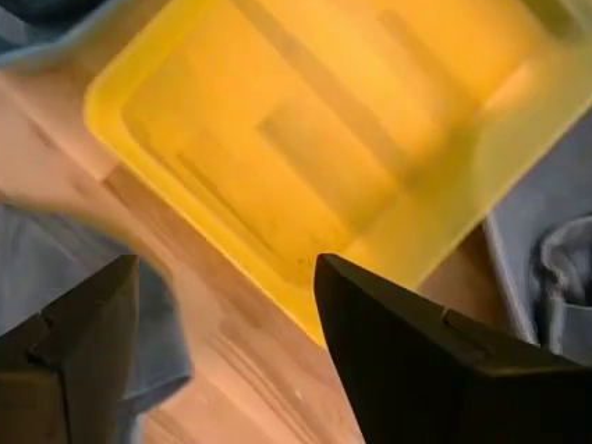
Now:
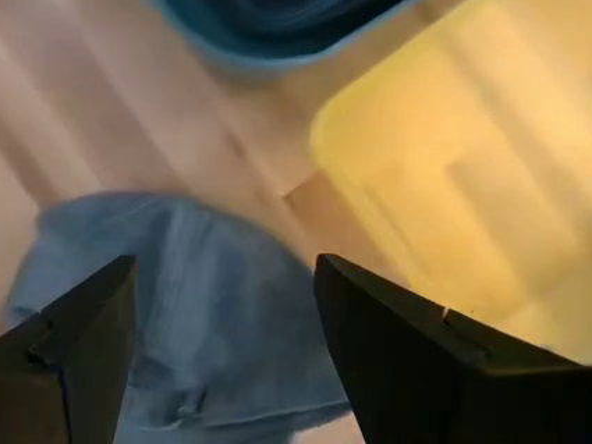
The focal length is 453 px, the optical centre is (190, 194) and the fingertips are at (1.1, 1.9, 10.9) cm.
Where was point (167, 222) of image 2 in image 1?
out of view
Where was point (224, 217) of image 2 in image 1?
[34, 216]
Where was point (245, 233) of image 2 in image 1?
[59, 228]
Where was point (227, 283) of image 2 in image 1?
[54, 282]
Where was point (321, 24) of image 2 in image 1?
out of view
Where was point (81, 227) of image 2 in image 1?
out of view
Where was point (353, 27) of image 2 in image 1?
out of view
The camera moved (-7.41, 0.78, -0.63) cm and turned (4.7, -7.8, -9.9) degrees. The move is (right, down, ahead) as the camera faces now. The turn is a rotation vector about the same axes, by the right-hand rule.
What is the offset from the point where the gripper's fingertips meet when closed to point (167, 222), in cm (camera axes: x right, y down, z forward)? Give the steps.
Same point in image 1: out of view, so can't triangulate
Estimated depth ≈ 27.0 cm
Right of the camera = (x - centre x) × depth / focal length = (167 - 190) × 27.0 / 453 = -1.4 cm
Down from the camera = (y - centre y) × depth / focal length = (222 - 194) × 27.0 / 453 = 1.7 cm
From the fingertips = (right, down, depth) - fingertips = (-1.4, 1.7, 27.0) - (1.1, 1.9, 10.9) = (-2.5, -0.2, 16.1) cm
Would closing now pinch that exact spot? no
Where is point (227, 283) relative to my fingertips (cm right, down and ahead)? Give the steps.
Same point in image 1: (54, 282)
Lens distortion: small
With the camera's turn undone = (54, 282) rotated by (-4.7, 7.8, 9.9) degrees = (101, 298)
Disparity in x = 101 - 227 = -126 px
Pixels from centre = 101 - 190 = -89 px
Depth = (focal length × move right - pixels from centre × move ahead) / disparity = (453 × (-7.41) - (-89) × (-0.63)) / (-126) = (-3356.73 - 56.07) / (-126) = -3412.8 / (-126) = 27.1 cm
Right of the camera = (x - centre x) × depth / focal length = (227 - 190) × 27.1 / 453 = 2.2 cm
Down from the camera = (y - centre y) × depth / focal length = (283 - 194) × 27.1 / 453 = 5.3 cm
From the fingertips = (right, down, depth) - fingertips = (2.2, 5.3, 27.1) - (1.1, 1.9, 10.9) = (1.1, 3.4, 16.2) cm
Would closing now pinch that exact spot? no
